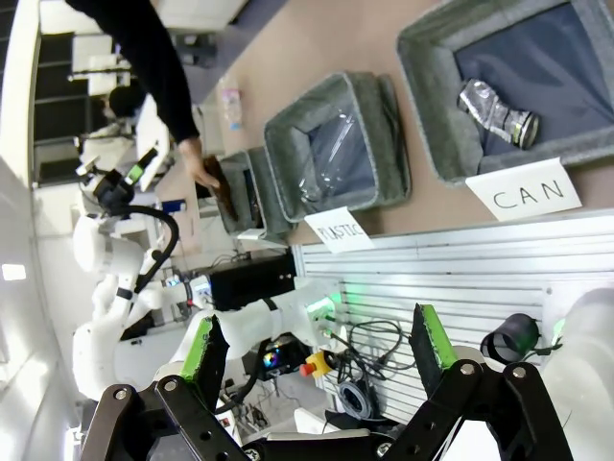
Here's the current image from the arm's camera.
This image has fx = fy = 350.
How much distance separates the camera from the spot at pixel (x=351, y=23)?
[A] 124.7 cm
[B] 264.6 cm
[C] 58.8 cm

C

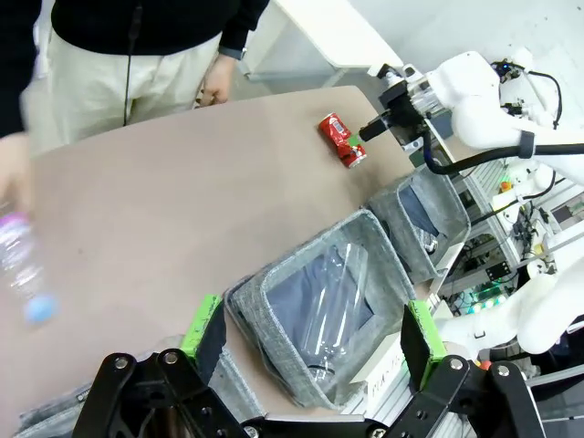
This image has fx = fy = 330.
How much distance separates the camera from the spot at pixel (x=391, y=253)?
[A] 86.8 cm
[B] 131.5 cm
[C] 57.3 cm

C

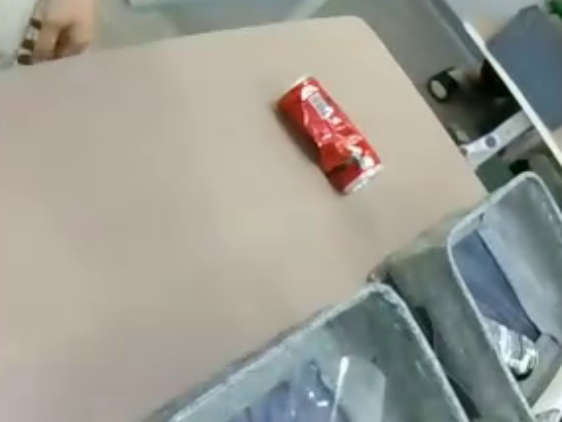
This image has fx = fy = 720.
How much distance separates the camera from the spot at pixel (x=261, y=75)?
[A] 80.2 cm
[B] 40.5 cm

A

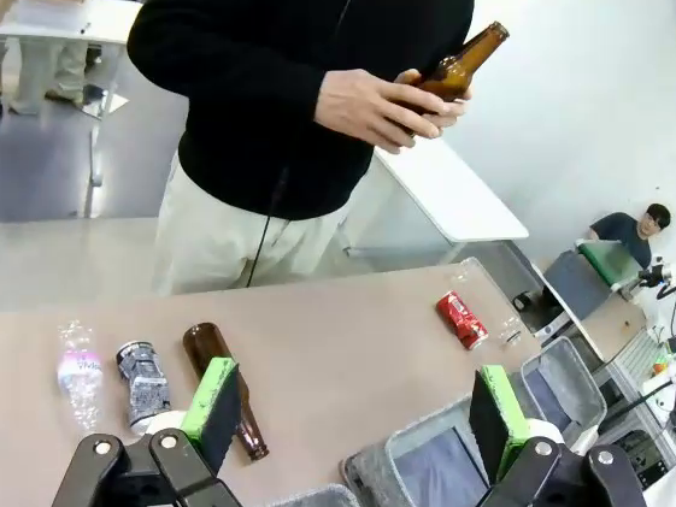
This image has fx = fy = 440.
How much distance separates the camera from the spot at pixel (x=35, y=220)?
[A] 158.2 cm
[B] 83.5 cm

A

